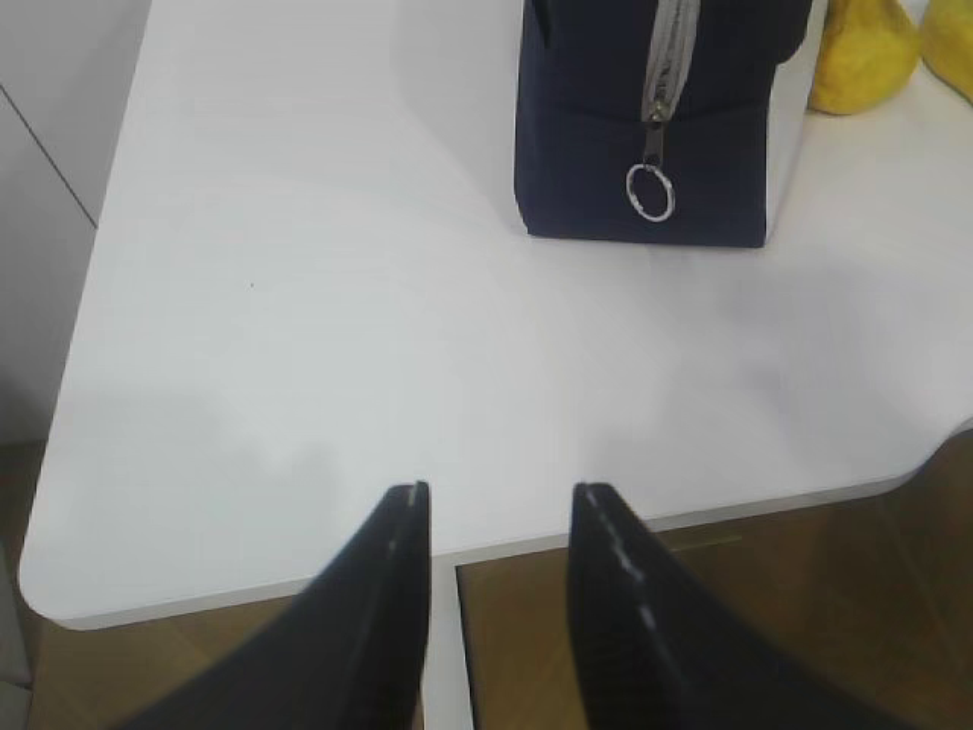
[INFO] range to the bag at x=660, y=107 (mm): 353
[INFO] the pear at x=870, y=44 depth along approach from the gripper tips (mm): 374
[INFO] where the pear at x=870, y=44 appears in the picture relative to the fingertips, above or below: above
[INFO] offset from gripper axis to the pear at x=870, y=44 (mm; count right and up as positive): +218, +79
